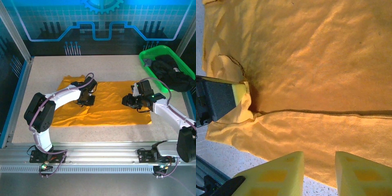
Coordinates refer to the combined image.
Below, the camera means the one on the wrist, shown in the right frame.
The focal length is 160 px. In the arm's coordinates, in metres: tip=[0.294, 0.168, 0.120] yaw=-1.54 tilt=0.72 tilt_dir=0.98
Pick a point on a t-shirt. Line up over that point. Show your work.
T-shirt: at (349, 61)
Going straight down, the gripper lands at: (375, 124)
Error right in the picture ≈ -0.031 m
Error up in the picture ≈ 0.074 m
Picture right, in the arm's axes = (cos(yaw), sin(yaw)) = (cos(-1.54), sin(-1.54)) = (0.031, -1.000)
Picture up, in the arm's axes = (-sin(yaw), cos(yaw)) = (1.000, 0.031)
Move = error right * picture right + error up * picture up = -0.031 * (0.031, -1.000) + 0.074 * (1.000, 0.031) = (0.073, 0.033) m
Target = tip + move = (0.294, 0.168) + (0.073, 0.033) = (0.367, 0.201) m
Distance to move = sqrt(0.073^2 + 0.033^2) = 0.080 m
Lined up to begin with (within 0.02 m)? 0.080 >= 0.02, so no
